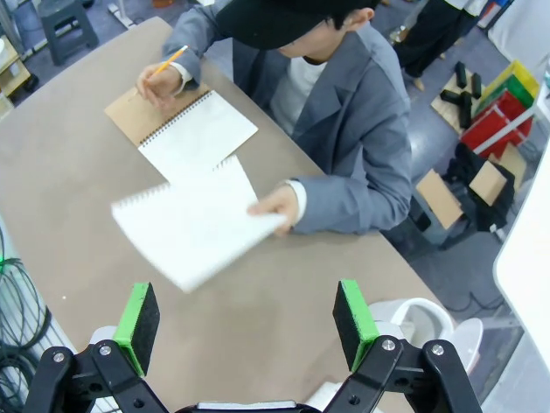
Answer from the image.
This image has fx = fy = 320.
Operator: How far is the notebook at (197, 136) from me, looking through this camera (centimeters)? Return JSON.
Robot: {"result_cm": 61.7}
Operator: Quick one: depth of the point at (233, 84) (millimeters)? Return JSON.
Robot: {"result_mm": 675}
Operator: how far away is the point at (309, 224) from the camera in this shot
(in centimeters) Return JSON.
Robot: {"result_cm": 51.9}
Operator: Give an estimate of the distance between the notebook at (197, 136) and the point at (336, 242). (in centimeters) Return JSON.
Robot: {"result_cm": 34.6}
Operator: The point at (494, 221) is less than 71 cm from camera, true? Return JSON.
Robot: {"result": false}
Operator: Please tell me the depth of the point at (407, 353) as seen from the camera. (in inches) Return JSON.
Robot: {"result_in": 3.6}
